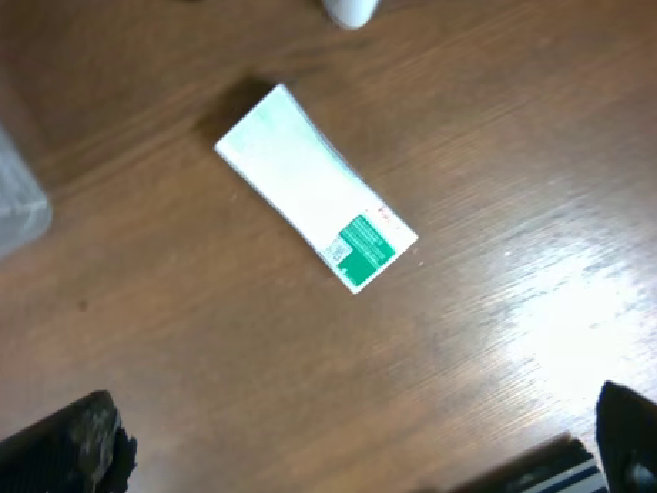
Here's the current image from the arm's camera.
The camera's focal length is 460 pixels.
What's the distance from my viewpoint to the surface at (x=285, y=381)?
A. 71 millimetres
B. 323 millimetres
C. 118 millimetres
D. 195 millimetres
B
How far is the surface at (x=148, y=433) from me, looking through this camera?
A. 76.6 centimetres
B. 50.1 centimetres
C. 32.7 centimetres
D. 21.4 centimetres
C
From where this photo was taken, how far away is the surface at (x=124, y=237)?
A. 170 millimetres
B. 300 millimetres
B
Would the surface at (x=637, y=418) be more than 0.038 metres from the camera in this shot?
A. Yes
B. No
A
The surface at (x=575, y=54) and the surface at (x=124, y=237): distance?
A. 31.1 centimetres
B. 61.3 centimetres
A
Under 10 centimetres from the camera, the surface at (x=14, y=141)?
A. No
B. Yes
A
